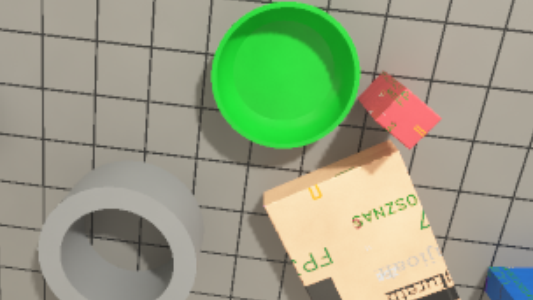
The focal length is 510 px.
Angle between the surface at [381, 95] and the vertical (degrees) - 0 degrees
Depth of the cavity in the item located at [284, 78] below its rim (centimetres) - 2.1 cm
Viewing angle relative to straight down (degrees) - 19 degrees
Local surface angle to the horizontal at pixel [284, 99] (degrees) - 0 degrees
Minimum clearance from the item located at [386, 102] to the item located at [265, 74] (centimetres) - 0.8 cm
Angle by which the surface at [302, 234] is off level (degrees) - 0 degrees
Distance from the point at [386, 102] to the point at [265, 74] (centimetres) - 8.0 cm
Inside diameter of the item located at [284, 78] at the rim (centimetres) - 8.4 cm
